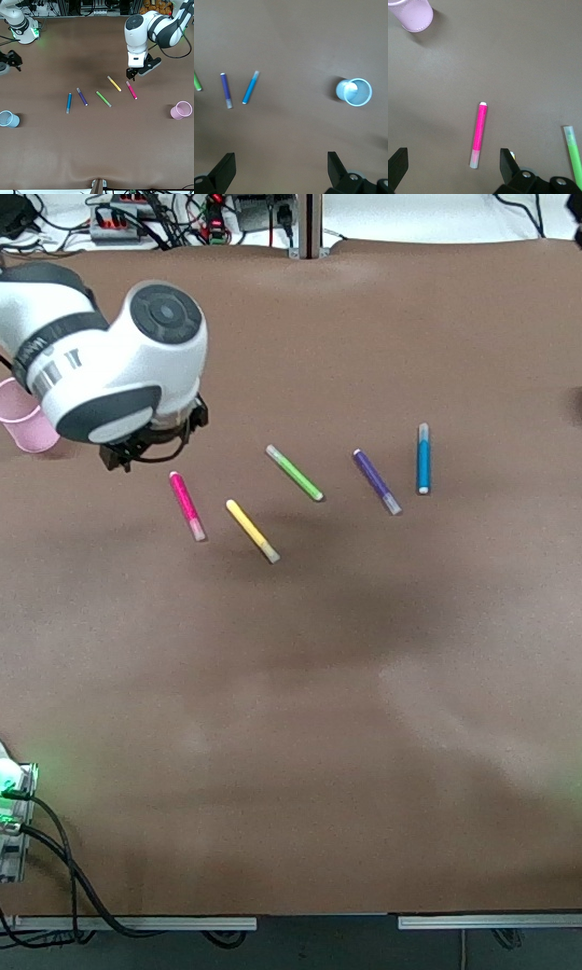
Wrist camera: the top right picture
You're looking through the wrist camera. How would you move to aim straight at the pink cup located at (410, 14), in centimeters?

That's 9.5 centimetres to the left and 21.4 centimetres up.

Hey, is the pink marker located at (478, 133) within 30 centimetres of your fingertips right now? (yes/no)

Yes.

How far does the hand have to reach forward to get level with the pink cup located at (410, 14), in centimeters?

Looks like 15.9 centimetres.

